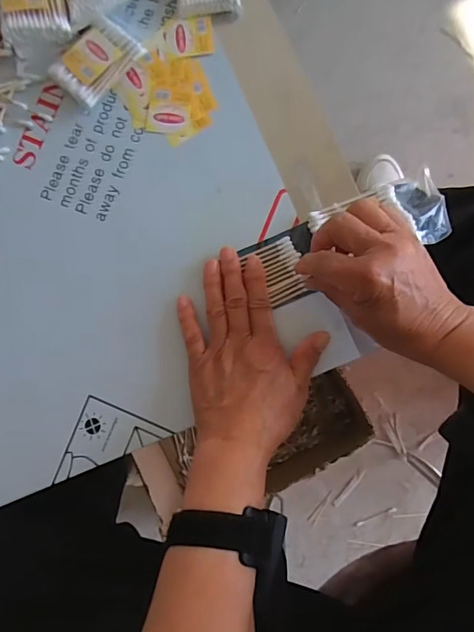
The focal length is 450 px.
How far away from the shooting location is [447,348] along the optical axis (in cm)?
29.5

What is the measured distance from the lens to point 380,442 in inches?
31.14

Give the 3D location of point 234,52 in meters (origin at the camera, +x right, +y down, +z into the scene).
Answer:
(-0.002, -0.239, 0.405)

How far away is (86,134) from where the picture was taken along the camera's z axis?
16.33 inches

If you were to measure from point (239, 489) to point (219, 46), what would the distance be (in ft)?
1.255

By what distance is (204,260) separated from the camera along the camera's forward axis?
1.284 feet

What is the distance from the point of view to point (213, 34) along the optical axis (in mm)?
415

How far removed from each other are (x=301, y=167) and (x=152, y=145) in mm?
138

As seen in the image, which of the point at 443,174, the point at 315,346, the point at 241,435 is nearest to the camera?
the point at 241,435

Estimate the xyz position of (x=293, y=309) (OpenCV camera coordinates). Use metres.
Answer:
(0.049, -0.006, 0.386)

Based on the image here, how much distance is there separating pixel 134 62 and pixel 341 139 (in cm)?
59.5

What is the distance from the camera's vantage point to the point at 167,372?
0.397 m

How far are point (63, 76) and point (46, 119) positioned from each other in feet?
0.140

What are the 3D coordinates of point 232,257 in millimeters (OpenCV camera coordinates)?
(-4, -49, 381)

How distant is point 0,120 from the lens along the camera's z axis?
416 millimetres

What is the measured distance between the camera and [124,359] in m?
0.414

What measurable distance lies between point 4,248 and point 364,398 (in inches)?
24.60

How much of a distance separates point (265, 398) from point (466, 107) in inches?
31.16

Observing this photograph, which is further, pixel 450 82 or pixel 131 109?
pixel 450 82

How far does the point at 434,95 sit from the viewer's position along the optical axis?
33.80 inches

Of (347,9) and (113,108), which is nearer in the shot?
(113,108)

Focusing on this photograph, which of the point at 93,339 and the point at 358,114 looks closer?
the point at 93,339

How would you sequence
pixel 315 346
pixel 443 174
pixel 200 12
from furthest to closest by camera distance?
pixel 443 174
pixel 200 12
pixel 315 346
